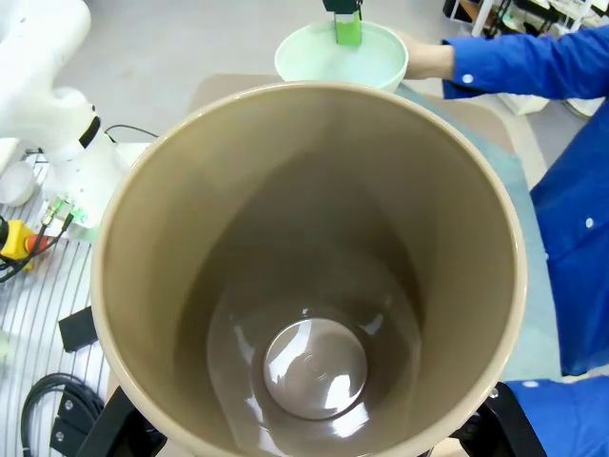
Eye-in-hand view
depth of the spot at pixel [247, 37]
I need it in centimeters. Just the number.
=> 204.7
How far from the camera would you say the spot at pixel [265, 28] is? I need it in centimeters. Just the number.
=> 211.1
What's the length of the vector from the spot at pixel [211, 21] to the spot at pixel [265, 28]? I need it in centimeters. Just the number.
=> 43.1
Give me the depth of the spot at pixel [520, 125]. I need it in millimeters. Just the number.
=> 1885
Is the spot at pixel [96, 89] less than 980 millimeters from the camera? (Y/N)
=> N
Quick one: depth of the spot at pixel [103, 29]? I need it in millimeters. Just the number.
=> 2129
